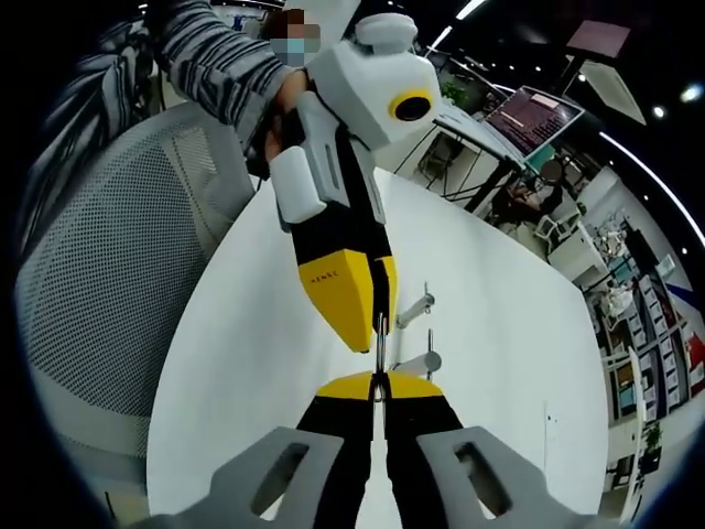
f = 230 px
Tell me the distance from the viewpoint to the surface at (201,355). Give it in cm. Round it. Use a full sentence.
The depth of the surface at (201,355) is 17cm.

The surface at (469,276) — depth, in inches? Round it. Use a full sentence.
Looking through the camera, the surface at (469,276) is about 15in away.

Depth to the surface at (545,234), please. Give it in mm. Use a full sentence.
The surface at (545,234) has a depth from the camera of 1955mm.

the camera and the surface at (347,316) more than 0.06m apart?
Yep.

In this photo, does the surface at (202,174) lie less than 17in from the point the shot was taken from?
Yep.

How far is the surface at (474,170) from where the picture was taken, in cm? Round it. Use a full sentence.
The surface at (474,170) has a depth from the camera of 174cm.

